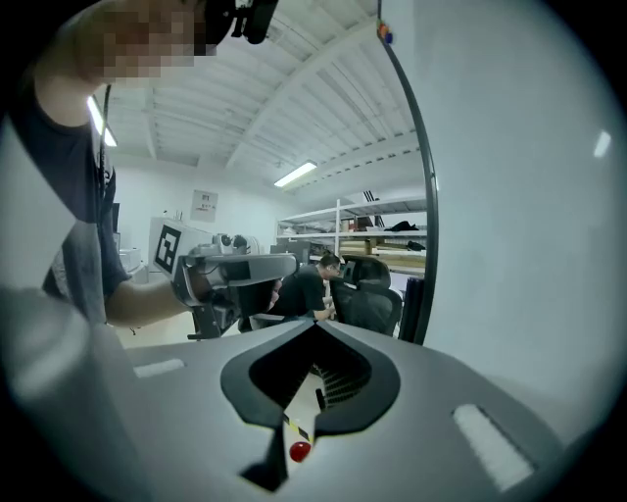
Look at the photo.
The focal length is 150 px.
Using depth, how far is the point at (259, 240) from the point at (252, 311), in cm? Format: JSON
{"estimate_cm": 331.9}
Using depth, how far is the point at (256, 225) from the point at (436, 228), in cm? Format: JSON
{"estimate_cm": 342.3}
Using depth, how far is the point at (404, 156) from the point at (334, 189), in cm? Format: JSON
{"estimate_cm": 152.6}
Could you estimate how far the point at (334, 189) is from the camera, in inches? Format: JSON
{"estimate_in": 121.5}
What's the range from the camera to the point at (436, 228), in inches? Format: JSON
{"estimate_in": 5.3}
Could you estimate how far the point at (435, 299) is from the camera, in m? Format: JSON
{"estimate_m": 0.130}
